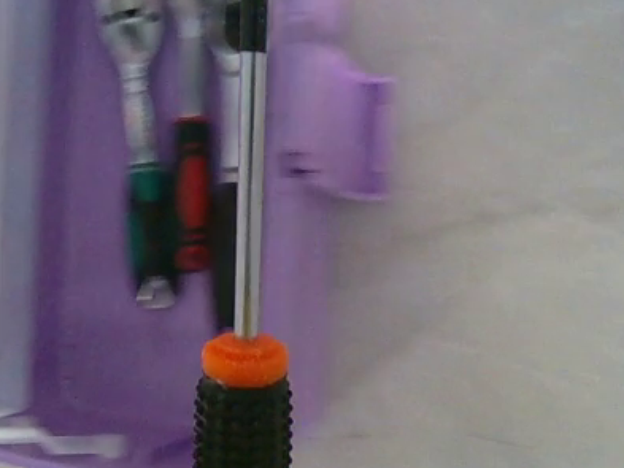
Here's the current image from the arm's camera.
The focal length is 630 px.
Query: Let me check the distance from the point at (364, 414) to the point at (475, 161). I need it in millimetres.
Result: roughly 107 mm
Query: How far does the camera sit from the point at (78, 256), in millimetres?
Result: roughly 304 mm
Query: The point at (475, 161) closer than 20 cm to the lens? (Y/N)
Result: N
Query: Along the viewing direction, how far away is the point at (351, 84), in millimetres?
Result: roughly 244 mm
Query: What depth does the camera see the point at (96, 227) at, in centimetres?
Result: roughly 30.3 cm
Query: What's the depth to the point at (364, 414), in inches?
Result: roughly 9.8 in
